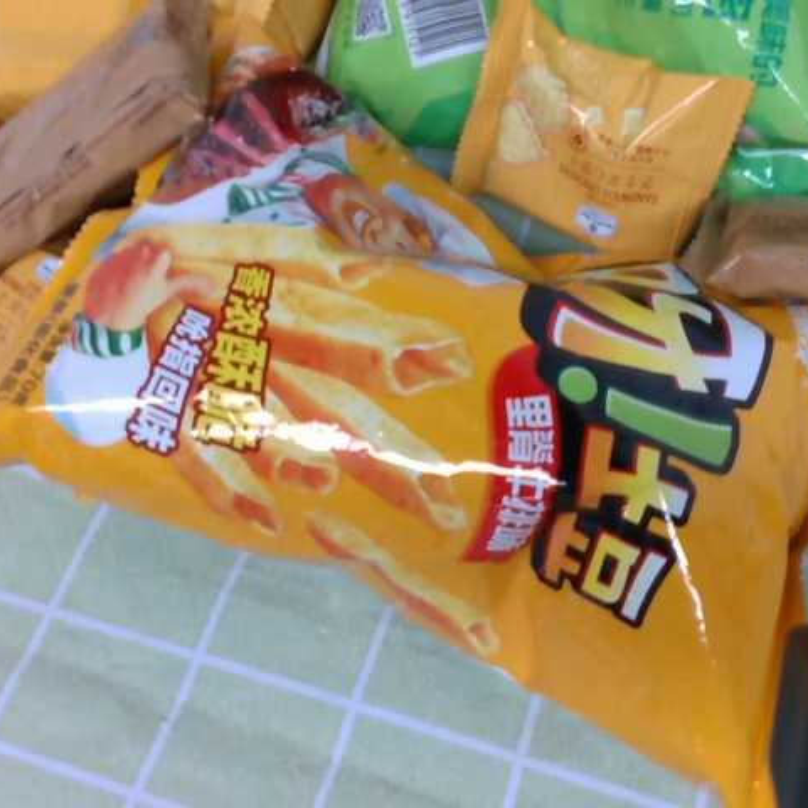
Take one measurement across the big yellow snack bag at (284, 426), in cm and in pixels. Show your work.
True size ≈ 21.0 cm
Edge pixels: (4, 355), (799, 557)
Apparent size = √((799 − 4)² + (557 − 355)²) = 820 px
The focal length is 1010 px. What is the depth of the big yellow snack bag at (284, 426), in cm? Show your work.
Distance = focal length × true size / apparent size = 1010 × 21.0 / 820 = 25.9 cm
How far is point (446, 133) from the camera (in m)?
0.374
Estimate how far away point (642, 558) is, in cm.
23.9
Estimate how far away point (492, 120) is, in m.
0.348
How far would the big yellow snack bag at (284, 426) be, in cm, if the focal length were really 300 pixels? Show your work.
Distance = focal length × true size / apparent size = 300 × 21.0 / 820 = 7.7 cm
